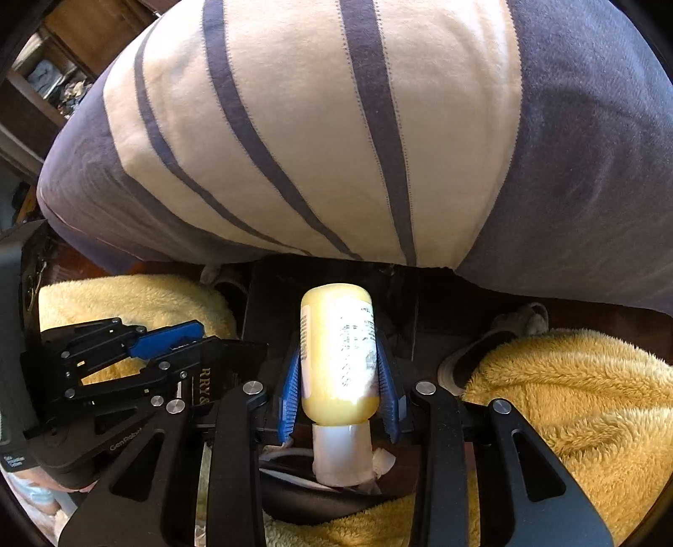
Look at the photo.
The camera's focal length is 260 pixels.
greater camera distance (the spot at (418, 204), the spot at (343, 439)):
The spot at (418, 204)
greater camera distance (the white cap near (343, 455), the spot at (290, 184)):
The spot at (290, 184)
greater camera distance (the yellow bottle near (337, 354), the spot at (454, 74)):
The yellow bottle near (337, 354)
greater camera distance (the spot at (264, 168), the spot at (174, 234)):
The spot at (174, 234)
measured depth of the spot at (328, 184):
113 millimeters
the spot at (454, 74)–the yellow bottle near (337, 354) distance:
103 millimeters
the white cap near (343, 455) → the spot at (290, 184) length:
117 millimeters
the spot at (343, 439) → the spot at (174, 234) length:
221 millimeters
